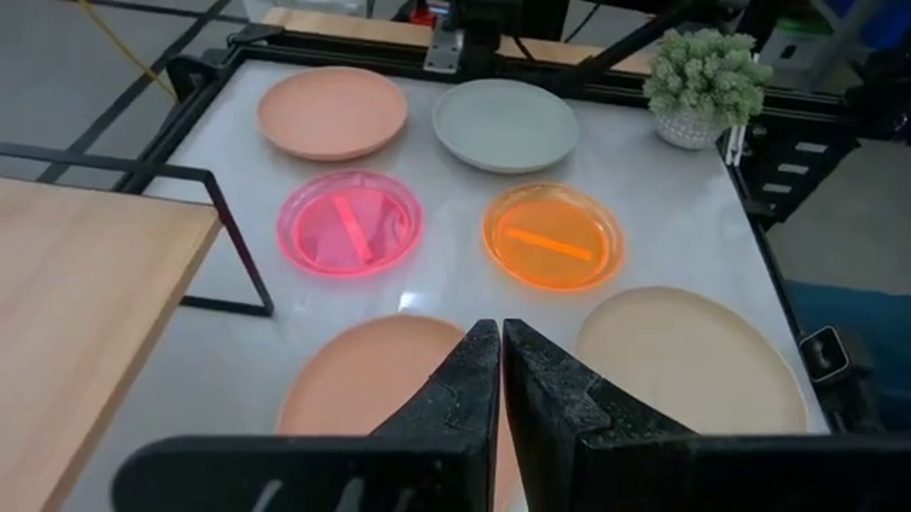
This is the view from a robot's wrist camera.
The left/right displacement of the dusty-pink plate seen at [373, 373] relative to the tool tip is 8.6 centimetres to the left.
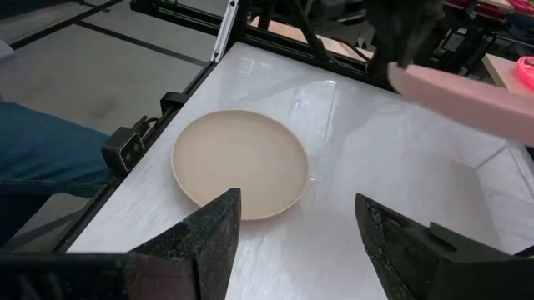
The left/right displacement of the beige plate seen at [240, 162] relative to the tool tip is 5.3 centimetres to the left.
